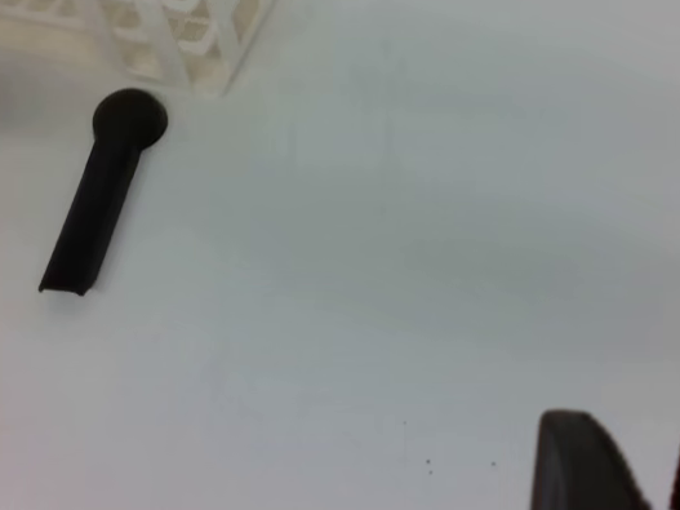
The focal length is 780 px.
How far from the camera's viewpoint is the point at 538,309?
0.40 meters

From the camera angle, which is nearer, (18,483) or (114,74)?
(18,483)

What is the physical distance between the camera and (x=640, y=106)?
453mm

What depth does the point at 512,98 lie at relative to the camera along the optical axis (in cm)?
45.9

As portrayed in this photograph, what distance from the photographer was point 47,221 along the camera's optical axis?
431 millimetres

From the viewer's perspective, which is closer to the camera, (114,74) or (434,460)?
(434,460)

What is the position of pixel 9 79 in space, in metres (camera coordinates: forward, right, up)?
(0.479, -0.202, 0.107)

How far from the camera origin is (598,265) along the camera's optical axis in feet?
1.34

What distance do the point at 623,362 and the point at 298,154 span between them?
0.20 metres

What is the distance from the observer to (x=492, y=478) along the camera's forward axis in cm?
36.0

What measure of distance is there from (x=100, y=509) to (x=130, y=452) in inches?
1.11

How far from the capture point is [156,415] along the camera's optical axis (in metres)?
0.38

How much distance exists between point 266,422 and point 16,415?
123 millimetres

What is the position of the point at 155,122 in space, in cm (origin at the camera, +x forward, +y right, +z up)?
(45.4, -10.7, 7.7)

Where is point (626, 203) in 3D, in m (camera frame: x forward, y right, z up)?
(0.424, 0.152, 0.027)

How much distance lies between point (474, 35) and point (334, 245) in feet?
0.54

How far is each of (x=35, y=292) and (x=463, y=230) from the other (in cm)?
22.9

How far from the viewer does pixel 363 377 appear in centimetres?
38.5

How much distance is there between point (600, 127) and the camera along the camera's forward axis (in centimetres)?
44.7

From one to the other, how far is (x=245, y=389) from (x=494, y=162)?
186mm
